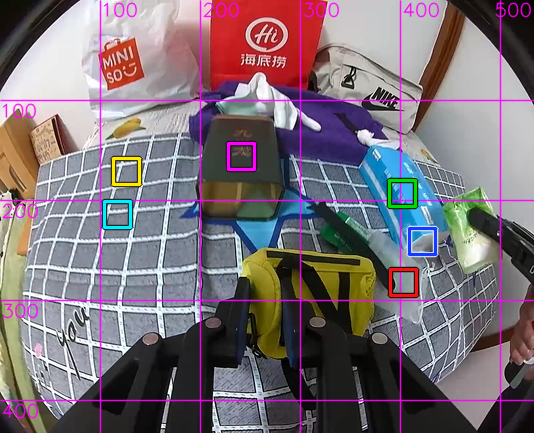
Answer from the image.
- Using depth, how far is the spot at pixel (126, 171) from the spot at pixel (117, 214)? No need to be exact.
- 0.07 m
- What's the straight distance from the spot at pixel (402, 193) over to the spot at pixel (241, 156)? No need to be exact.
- 0.20 m
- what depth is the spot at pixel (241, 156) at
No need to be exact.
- 0.18 m
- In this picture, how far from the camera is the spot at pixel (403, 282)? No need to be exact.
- 0.21 m
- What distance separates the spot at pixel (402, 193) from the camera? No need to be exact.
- 0.21 m
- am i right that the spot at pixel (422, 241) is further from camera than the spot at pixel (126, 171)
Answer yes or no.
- no
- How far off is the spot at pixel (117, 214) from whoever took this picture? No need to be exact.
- 0.20 m
